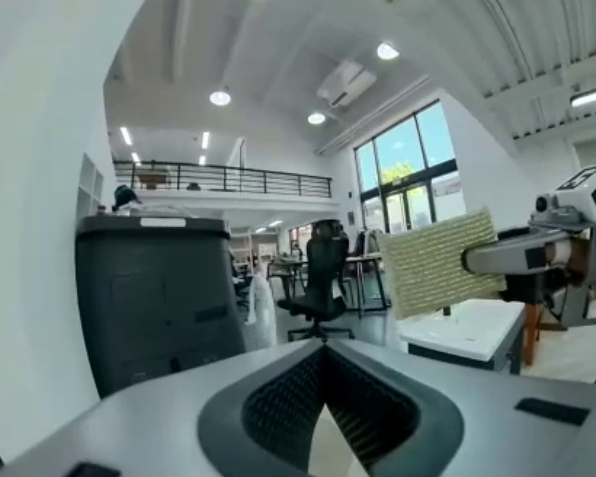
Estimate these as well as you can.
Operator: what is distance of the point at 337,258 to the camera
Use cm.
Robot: 174.5 cm.
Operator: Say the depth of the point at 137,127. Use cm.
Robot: I'd estimate 457.2 cm.
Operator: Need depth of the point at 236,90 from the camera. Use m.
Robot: Somewhere near 5.171 m.
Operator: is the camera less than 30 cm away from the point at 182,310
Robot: No.
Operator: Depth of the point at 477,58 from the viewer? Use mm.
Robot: It's 1285 mm away.
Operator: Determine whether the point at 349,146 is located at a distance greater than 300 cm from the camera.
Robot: Yes.
